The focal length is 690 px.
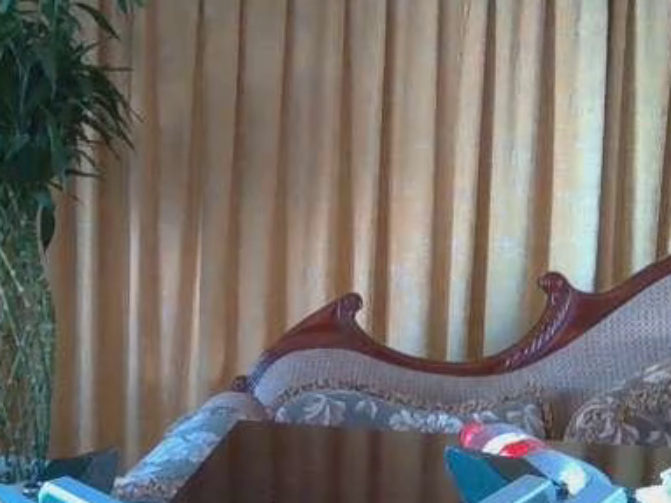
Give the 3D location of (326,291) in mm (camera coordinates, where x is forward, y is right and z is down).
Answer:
(2554, -36, 150)

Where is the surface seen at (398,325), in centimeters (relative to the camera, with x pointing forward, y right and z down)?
(255.4, 22.5, 27.1)

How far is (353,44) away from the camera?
101.33 inches

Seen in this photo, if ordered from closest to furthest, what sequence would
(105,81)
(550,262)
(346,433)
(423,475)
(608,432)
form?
1. (423,475)
2. (346,433)
3. (608,432)
4. (105,81)
5. (550,262)

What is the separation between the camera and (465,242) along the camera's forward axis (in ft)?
8.320

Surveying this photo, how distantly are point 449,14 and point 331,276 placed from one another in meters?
1.010

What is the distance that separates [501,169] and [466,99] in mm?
276

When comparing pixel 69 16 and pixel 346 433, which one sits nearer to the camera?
pixel 346 433

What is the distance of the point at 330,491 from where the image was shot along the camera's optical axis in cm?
63.9

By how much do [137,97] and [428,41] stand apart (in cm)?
108.2

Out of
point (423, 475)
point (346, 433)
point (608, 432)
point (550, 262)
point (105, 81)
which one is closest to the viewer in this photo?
point (423, 475)

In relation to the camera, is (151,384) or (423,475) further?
(151,384)

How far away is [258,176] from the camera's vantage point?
2.591 m

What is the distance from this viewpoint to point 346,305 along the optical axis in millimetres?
2042

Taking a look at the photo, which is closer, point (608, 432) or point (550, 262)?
point (608, 432)

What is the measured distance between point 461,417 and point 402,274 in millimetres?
870

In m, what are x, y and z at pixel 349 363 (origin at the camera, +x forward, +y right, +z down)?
(1.961, 0.037, 0.319)

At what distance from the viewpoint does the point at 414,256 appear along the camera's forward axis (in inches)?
100.35

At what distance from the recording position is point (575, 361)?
195.9 cm

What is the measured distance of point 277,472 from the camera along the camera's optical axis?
678mm

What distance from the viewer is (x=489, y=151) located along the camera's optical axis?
2564mm

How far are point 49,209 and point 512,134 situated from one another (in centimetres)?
159.3

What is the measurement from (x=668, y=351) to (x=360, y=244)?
1.074 meters
